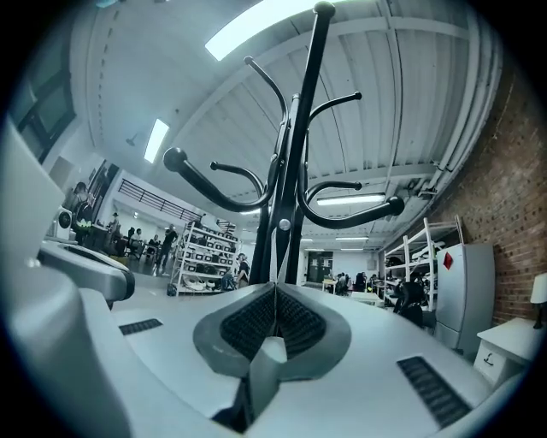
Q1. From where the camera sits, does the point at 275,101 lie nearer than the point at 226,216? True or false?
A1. true

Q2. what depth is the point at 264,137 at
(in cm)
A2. around 165 centimetres

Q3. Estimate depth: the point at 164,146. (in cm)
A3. around 180 centimetres

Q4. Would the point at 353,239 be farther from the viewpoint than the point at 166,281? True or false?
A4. true

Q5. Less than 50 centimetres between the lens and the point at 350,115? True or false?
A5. false

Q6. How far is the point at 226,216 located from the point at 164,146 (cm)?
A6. around 302 centimetres

